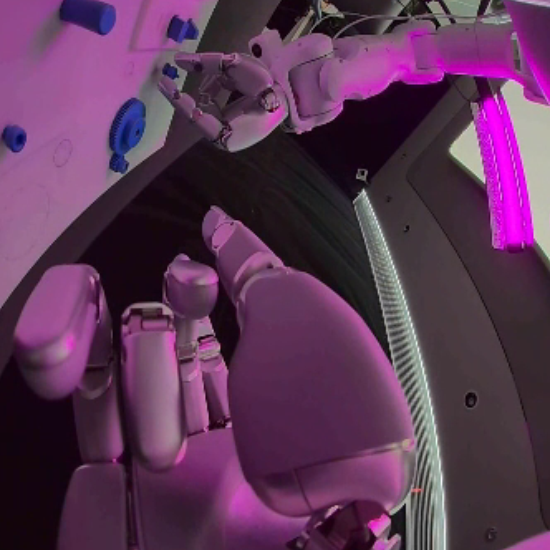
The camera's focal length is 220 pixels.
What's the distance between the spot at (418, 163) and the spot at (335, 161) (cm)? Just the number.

101

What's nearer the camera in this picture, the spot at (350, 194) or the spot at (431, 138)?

spot at (431, 138)

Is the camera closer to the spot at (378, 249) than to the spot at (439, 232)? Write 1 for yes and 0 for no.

0

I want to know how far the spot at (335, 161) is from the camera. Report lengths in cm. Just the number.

266

